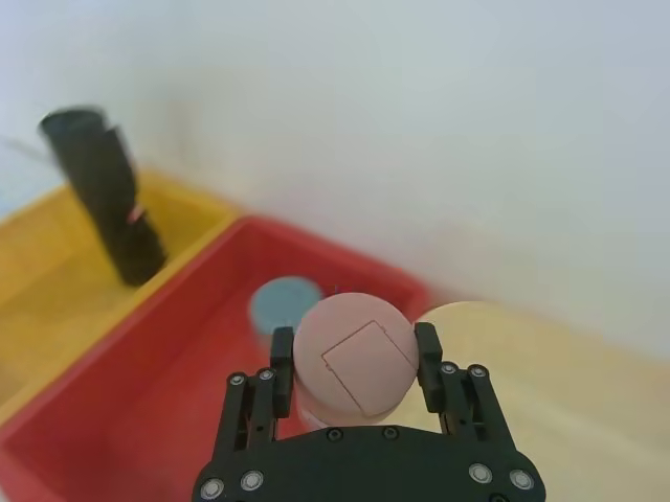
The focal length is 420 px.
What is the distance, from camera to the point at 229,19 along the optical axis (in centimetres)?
27.5

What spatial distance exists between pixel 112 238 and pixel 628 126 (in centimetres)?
36.8

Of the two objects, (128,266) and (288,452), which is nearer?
(288,452)

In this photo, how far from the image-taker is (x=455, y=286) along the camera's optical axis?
317 millimetres

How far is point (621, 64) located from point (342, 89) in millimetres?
149

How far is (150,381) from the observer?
0.313 m

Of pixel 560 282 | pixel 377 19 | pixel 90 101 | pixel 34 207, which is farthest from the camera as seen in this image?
pixel 90 101

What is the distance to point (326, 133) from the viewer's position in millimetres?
292

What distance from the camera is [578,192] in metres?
0.230

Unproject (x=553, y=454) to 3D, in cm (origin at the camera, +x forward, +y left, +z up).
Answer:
(29.1, -15.5, -14.6)

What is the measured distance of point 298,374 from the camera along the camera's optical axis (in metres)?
0.154

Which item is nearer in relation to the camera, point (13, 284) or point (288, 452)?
point (288, 452)

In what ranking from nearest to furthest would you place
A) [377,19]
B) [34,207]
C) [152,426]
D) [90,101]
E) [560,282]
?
1. [377,19]
2. [560,282]
3. [152,426]
4. [34,207]
5. [90,101]

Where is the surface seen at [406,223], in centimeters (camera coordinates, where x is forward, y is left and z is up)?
(30.5, -5.2, 2.0)

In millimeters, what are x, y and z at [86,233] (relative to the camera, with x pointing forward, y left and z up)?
(417, 253, 17)

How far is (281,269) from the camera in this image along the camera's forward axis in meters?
0.379

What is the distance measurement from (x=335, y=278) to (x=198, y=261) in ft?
0.364

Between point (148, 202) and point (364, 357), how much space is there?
328 mm

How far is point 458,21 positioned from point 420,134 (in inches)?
2.62

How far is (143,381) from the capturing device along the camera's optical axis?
30.7 centimetres

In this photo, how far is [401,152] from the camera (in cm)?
27.1

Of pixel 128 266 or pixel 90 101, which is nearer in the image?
pixel 128 266

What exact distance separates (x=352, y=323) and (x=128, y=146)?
37.3cm
